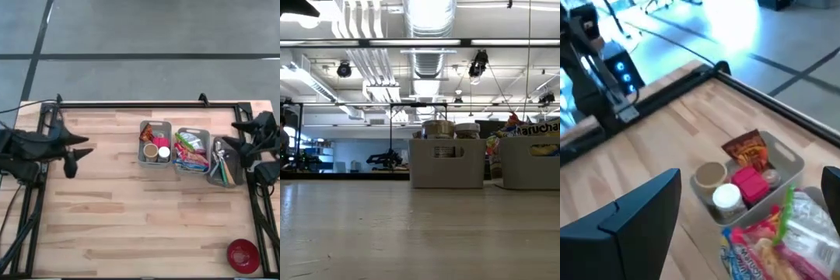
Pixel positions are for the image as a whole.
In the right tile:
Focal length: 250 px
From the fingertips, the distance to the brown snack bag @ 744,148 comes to 0.384 metres.
